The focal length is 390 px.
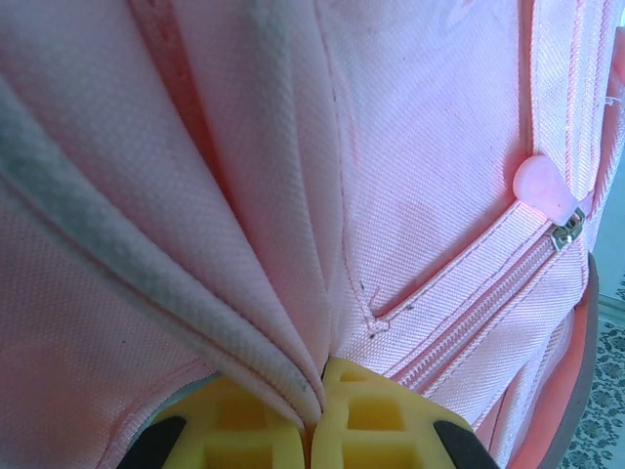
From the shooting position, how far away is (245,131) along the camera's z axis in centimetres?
6.4

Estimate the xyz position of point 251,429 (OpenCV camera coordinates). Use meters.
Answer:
(-0.009, 0.031, 0.061)

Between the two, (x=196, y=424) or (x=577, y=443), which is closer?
(x=196, y=424)

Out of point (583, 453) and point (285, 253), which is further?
point (583, 453)

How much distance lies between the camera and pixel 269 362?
65 mm

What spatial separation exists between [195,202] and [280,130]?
1.9 centimetres

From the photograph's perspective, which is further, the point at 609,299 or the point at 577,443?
the point at 609,299

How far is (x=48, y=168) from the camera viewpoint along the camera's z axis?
4.8cm

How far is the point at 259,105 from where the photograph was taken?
62 millimetres

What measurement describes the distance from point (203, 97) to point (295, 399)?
5.5 cm

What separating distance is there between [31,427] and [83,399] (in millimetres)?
10

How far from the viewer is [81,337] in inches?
2.87

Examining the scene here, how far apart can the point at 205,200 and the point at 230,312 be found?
18 millimetres

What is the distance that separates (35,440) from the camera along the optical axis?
0.075m

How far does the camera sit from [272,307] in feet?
0.220

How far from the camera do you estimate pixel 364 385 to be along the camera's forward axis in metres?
0.075

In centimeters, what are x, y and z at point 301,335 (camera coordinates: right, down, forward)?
(-0.1, 2.0, 8.0)

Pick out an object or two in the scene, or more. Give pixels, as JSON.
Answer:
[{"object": "closed zip", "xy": [479, 313]}]
